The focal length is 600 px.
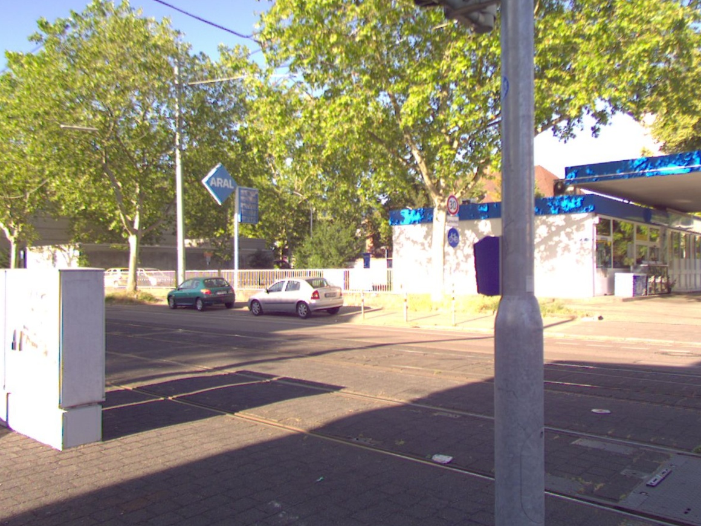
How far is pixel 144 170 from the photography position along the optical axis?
33.3 meters

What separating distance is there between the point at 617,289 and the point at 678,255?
36.4 feet

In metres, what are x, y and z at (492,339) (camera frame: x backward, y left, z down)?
(-13.89, -3.27, 1.71)

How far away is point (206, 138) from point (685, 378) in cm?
2865

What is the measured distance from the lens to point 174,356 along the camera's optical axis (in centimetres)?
1002

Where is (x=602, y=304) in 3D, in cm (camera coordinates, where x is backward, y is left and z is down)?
(-2154, -907, 144)

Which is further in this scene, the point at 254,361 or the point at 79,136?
the point at 79,136

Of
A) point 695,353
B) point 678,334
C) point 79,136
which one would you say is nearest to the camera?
point 695,353

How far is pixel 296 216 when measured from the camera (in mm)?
68517

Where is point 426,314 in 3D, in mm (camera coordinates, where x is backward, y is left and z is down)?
(-20952, -2661, 1724)

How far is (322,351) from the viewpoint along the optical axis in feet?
34.0

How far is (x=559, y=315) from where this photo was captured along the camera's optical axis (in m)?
18.0

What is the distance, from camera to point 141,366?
9.09 metres

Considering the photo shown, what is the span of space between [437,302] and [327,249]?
13245mm

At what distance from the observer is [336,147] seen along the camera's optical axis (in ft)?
63.7

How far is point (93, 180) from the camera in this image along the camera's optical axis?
35.7 m

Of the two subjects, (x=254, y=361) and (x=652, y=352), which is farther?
(x=652, y=352)

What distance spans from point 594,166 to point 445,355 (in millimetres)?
15302

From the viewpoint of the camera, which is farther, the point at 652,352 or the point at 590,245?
the point at 590,245

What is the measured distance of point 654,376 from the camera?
7798 mm

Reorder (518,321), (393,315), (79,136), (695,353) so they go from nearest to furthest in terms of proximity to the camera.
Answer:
(695,353) < (518,321) < (393,315) < (79,136)

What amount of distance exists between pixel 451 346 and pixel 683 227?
86.2ft

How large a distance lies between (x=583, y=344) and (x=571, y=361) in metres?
4.17
